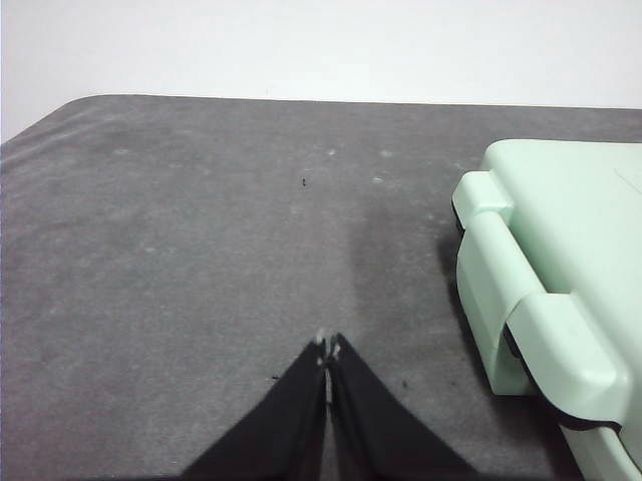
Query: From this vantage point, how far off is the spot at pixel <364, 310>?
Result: 30.6 cm
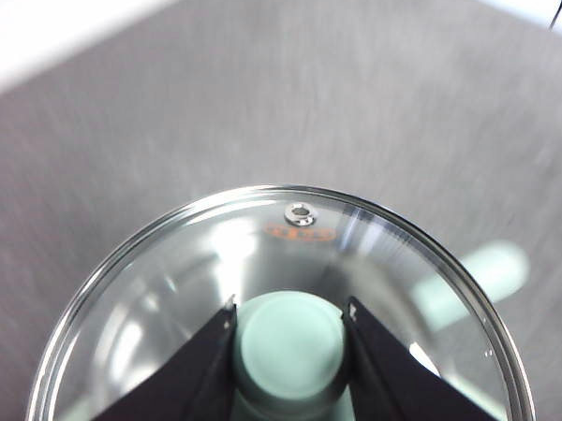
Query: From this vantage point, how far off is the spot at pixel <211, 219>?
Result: 17.5 cm
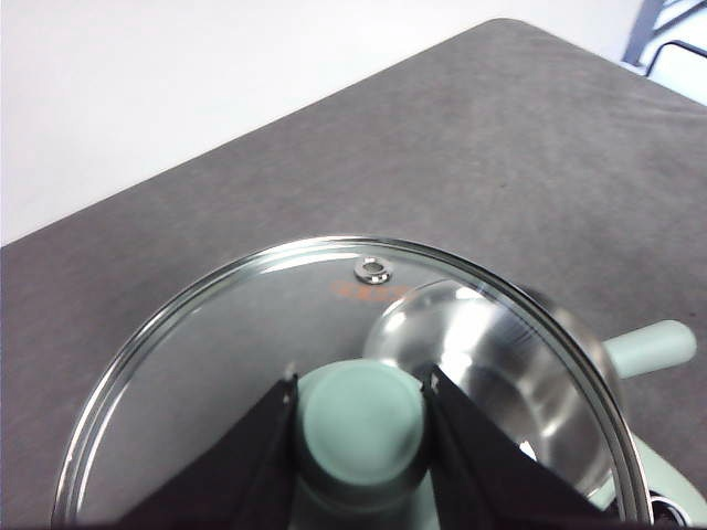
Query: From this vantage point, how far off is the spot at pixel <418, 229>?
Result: 57.5 cm
